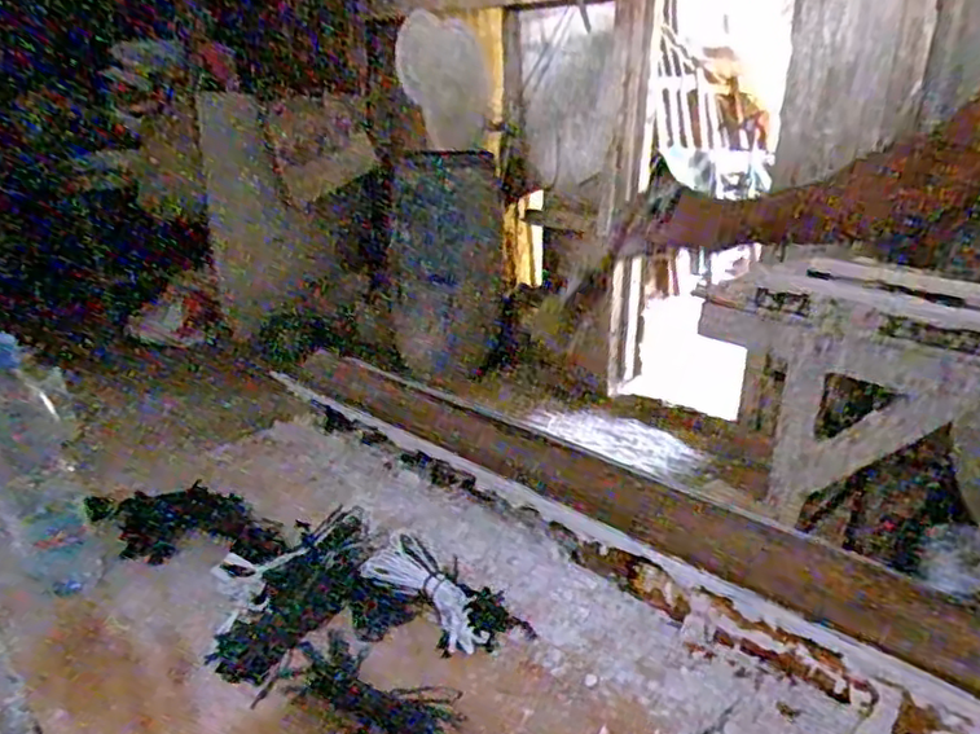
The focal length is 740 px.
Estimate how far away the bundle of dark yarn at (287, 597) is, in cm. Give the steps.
Edges: (208, 664), (360, 517)
True span ≈ 18.2 cm
Span in the image = √((360 - 208)² + (664 - 517)²) = 211 px
Distance from the camera = focal length · true span / span in the image = 740 · 18.2 / 211 = 63.8 cm
